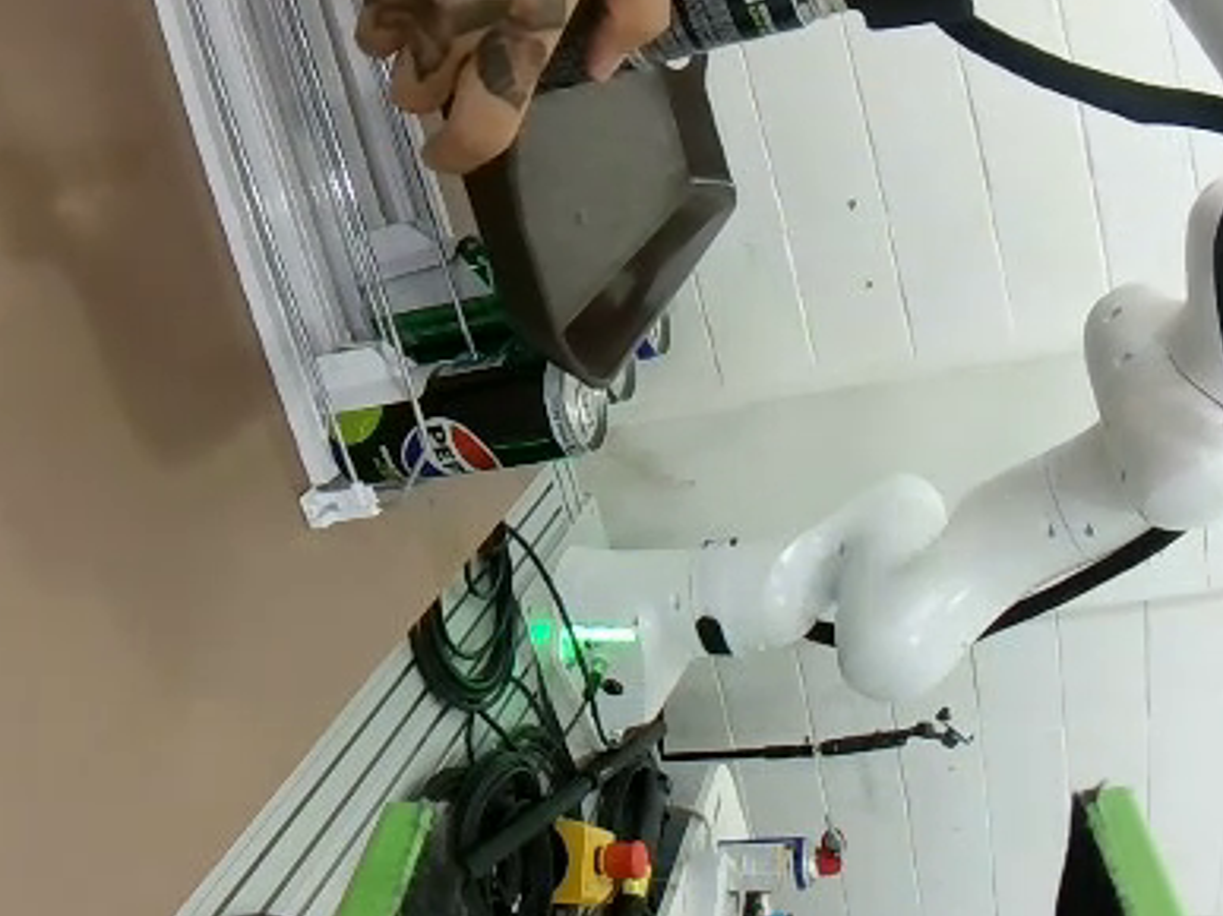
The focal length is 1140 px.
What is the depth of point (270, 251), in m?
0.552
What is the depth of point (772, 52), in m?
1.901
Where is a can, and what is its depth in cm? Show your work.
Pixel: (500, 415)
Edge pixels: (341, 439), (606, 396)
Size in the image = sqrt((606 - 341)**2 + (439 - 396)**2) = 268 px
True size ~ 13.6 cm
Distance = focal length * true size / size in the image = 1140 * 13.6 / 268 = 57.9 cm
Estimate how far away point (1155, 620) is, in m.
2.057
